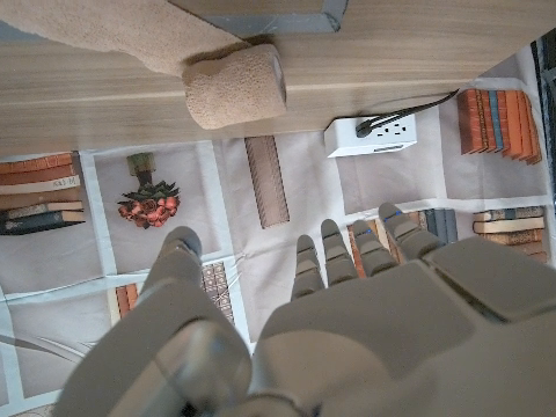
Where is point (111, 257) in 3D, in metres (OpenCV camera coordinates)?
(-0.266, 0.074, 0.446)

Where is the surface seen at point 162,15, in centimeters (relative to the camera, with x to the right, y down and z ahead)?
(-7.1, -11.1, 17.3)

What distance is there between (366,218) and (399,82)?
0.227 meters

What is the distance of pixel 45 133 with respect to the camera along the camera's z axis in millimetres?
363

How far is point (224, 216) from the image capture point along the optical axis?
455 mm

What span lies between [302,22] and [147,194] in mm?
362

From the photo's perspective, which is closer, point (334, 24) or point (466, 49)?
point (334, 24)

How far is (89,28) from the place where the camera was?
17.9 centimetres

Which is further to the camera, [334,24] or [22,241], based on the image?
[22,241]

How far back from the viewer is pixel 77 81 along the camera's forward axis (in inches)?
9.75

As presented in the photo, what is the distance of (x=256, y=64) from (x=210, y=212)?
0.969 ft

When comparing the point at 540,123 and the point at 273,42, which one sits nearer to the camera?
the point at 273,42

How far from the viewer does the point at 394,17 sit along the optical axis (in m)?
0.192

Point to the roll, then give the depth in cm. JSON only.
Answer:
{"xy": [235, 85], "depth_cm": 20.2}

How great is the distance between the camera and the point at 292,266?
0.455m

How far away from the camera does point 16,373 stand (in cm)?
44.1

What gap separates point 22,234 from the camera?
437 mm

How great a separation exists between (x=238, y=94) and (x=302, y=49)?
0.231 feet
